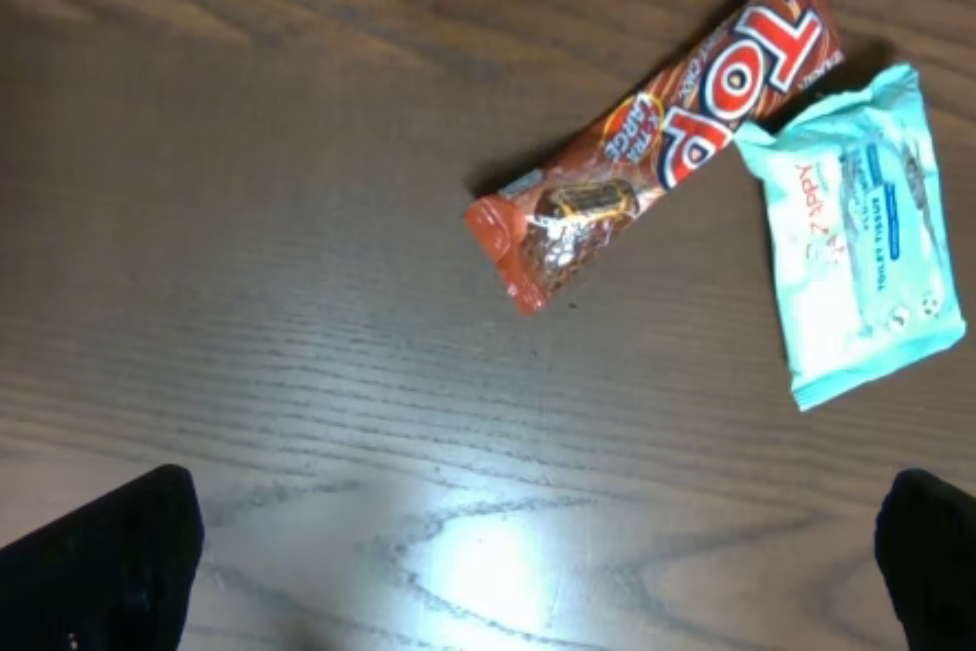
1. Picture this frame reflected across its vertical center line. On which side of the pale mint packet at x=845, y=168, right or left, does the red candy bar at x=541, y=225 land?
Right.
2. In a horizontally mirrored copy of this shot, the pale mint packet at x=845, y=168 sits on which side of the red candy bar, right or left?
Left.
